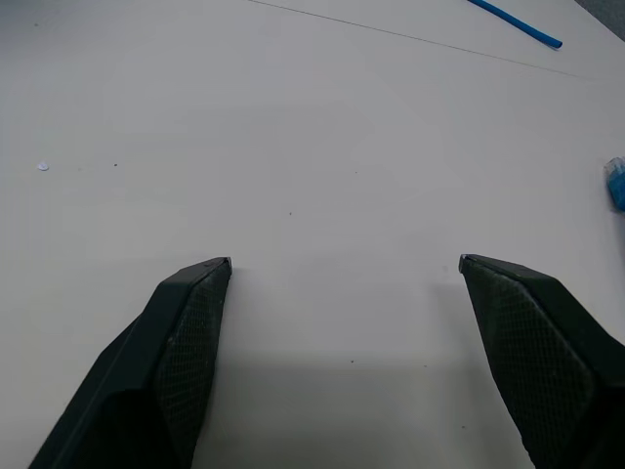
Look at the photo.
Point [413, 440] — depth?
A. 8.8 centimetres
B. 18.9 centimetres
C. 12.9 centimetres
A.
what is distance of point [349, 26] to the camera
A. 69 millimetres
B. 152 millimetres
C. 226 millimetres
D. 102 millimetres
C.
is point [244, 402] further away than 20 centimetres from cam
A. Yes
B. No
B.
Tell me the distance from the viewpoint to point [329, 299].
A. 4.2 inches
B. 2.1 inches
A.
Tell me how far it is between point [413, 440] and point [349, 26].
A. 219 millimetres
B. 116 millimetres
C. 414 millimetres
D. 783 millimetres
A.
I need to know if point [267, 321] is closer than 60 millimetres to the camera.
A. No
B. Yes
A.
